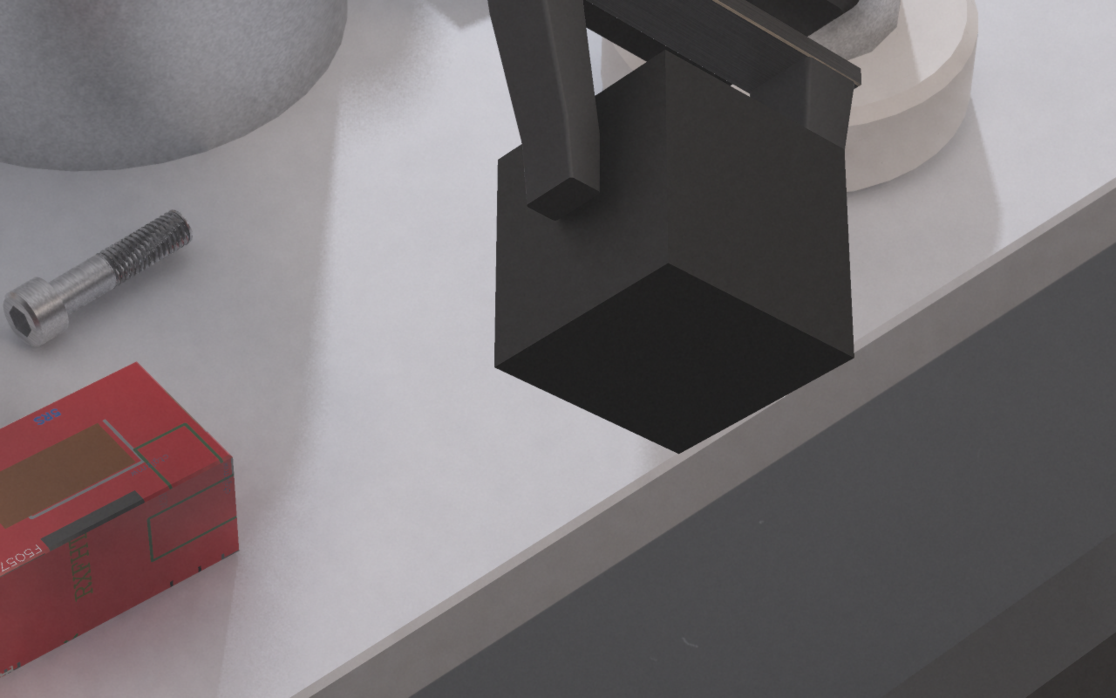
Q1. Find the distance between the cube at pixel (680, 262) and the camera. I need it in cm. A rough figure will do. Spell it out.
A1. Seventy-six centimetres

Q2. How far is the bolt at pixel (91, 279) from where the picture was taken? I need it in cm. A rough figure will do. Spell it out.
A2. One hundred six centimetres

Q3. I need the actual distance from the cube at pixel (680, 262) to the bolt at pixel (91, 279), not the on-screen one. I need it in cm. A rough figure will do. Spell it out.
A3. Thirty-four centimetres

Q4. Is the camera more than 60 centimetres away from the spot at (833, 40)? (yes/no)
A4. Yes

Q5. I'm wondering how far the spot at (563, 652) is from the spot at (864, 346). I need it in cm. A rough figure will do. Spell it out.
A5. Seventy-four centimetres

Q6. Estimate how far the spot at (289, 48) lies from the spot at (833, 40) in the physical scene. I need it in cm. A rough figure will do. Spell it out.
A6. Seventeen centimetres

Q7. Range to the spot at (108, 152)? I need it in cm. A rough figure will do. Spell it out.
A7. One hundred eleven centimetres

Q8. distance from camera to the spot at (71, 326)? I need it in cm. A rough figure will do. Spell it out.
A8. One hundred six centimetres

